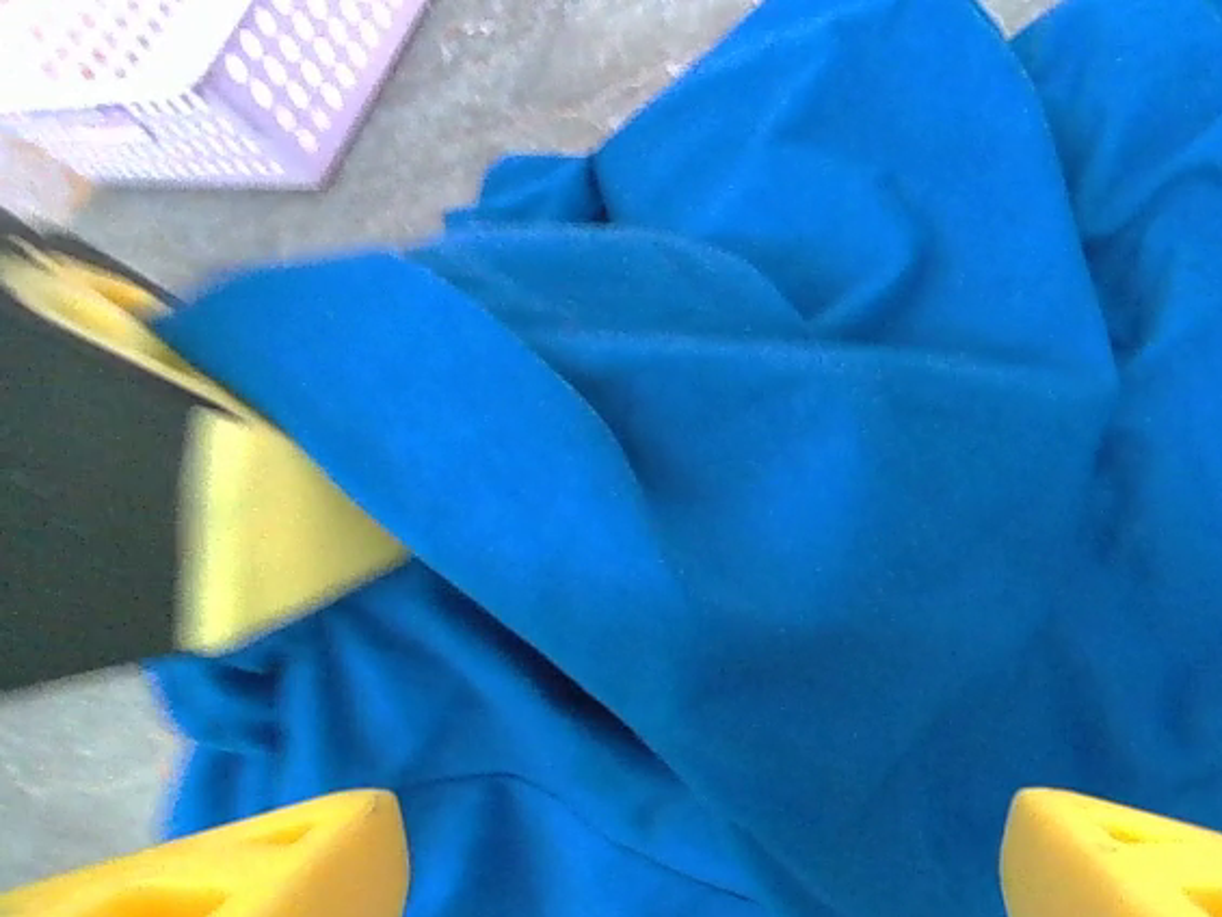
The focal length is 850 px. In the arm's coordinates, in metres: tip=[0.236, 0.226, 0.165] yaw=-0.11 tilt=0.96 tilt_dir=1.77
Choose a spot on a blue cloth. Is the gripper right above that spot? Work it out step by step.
Blue cloth: pixel (872, 448)
Going straight down, the gripper lands at: (889, 866)
Offset right in the picture ≈ 0.012 m (as if seen from straight overhead; perspective puts the point's pixel left of the landing spot)
Offset up in the picture ≈ 0.076 m
Picture right, in the arm's axes = (cos(yaw), sin(yaw)) = (cos(-0.11), sin(-0.11)) = (0.994, -0.110)
Picture up, in the arm's axes = (-sin(yaw), cos(yaw)) = (0.110, 0.994)
Move = offset right × picture right + offset up × picture up = 0.012 × (0.994, -0.110) + 0.076 × (0.110, 0.994) = (0.020, 0.074) m
New position = tip + move = (0.236, 0.226) + (0.020, 0.074) = (0.256, 0.300) m
Distance to move = √(0.020² + 0.074²) = 0.077 m
Lined up (within 0.02 m)? 0.077 ≥ 0.02, so no
